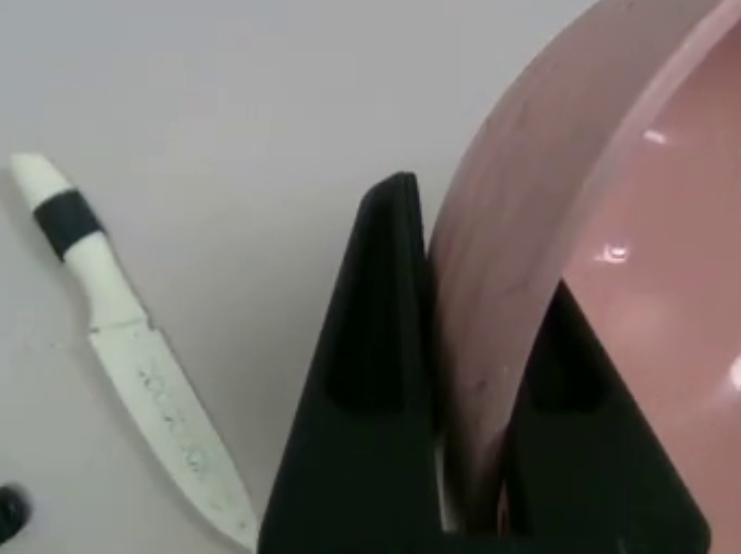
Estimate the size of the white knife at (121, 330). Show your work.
Actual span ≈ 20.6 cm
Edge pixels: (23, 155), (242, 545)
Span in pixels = √((242 − 23)² + (545 − 155)²) = 447 px
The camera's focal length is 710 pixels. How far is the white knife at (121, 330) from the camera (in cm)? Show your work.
Distance from the camera = focal length × actual span / span in pixels = 710 × 20.6 / 447 = 32.7 cm
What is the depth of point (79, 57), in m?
0.387
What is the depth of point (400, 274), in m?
0.095
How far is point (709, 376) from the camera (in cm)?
15.5
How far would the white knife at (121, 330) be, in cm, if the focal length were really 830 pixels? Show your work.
Distance from the camera = focal length × actual span / span in pixels = 830 × 20.6 / 447 = 38.3 cm
